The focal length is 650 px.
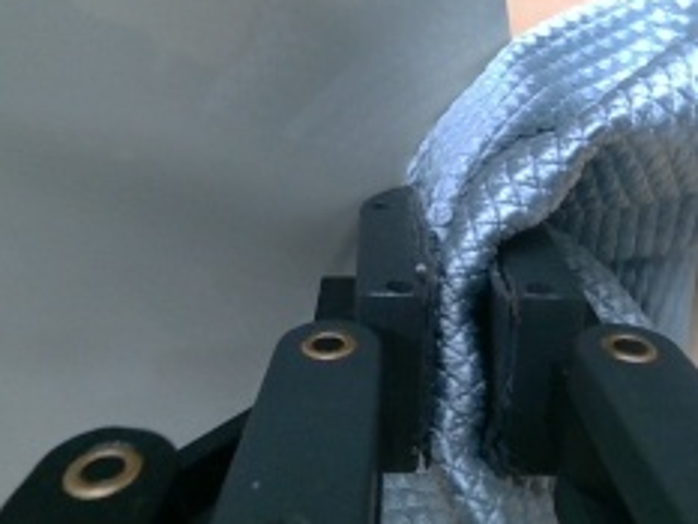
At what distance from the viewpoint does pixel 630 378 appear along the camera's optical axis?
6.5cm

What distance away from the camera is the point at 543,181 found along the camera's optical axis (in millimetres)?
85

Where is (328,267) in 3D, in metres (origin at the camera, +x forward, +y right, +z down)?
(0.104, -0.003, 0.001)

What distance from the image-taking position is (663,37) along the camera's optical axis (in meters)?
0.088

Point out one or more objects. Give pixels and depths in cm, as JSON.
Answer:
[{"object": "grey cloth", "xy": [654, 121], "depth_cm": 8.3}]

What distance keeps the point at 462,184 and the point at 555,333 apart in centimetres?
2.7

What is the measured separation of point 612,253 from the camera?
10.0 cm

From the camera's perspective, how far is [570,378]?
71mm

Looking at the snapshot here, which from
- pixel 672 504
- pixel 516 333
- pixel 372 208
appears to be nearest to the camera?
pixel 672 504

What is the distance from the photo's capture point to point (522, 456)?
0.265ft

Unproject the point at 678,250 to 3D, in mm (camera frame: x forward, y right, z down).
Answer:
(104, 54, -2)

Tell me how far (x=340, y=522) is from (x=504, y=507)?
4.2cm

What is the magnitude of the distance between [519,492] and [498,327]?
0.023 meters

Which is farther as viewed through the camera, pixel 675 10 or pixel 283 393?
pixel 675 10

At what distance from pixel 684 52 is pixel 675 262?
36 millimetres

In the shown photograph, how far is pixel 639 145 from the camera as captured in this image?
0.280ft

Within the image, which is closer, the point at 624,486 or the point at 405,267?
the point at 624,486

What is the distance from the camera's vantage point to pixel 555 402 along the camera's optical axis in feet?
0.251
